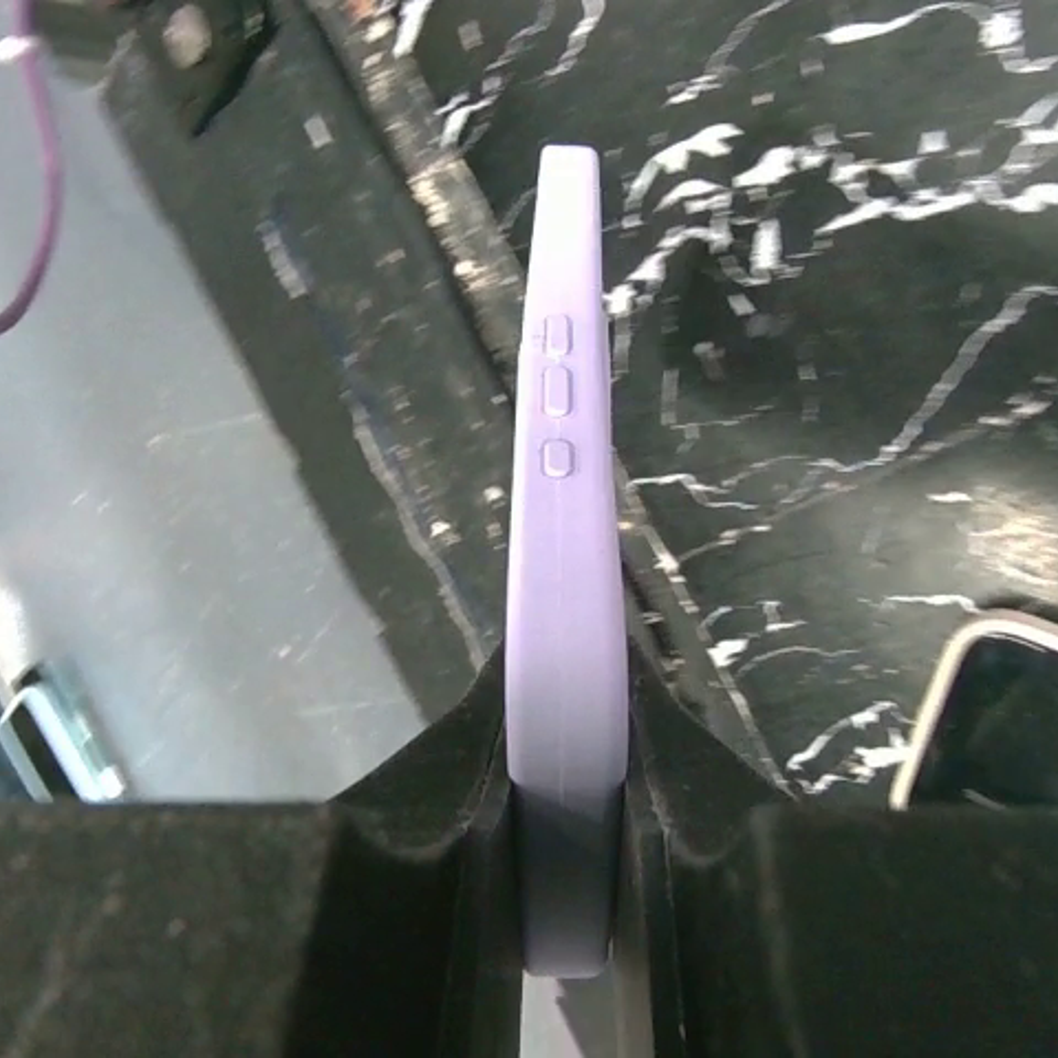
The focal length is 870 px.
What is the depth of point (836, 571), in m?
0.250
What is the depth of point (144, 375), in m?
0.425
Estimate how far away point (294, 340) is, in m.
0.353
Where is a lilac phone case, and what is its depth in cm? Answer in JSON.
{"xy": [565, 649], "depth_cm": 8.9}
